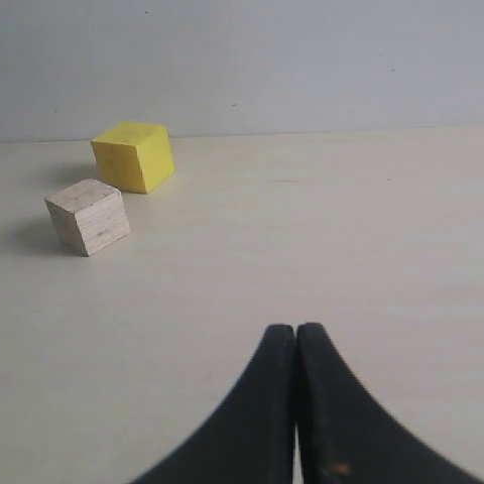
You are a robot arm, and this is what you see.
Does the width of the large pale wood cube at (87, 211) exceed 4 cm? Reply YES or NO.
YES.

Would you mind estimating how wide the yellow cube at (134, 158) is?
8.3 cm.

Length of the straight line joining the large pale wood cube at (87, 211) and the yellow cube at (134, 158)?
11.0 cm.

